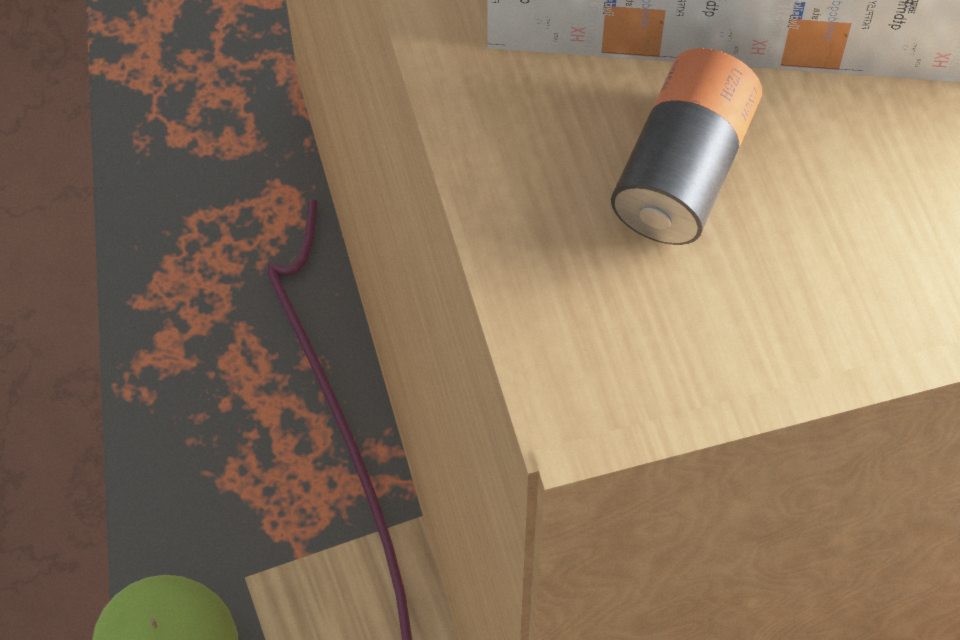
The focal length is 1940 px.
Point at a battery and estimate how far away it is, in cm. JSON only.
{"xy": [687, 146], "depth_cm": 64.9}
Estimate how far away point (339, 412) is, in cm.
115.8
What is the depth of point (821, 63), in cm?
69.7
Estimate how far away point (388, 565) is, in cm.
111.4
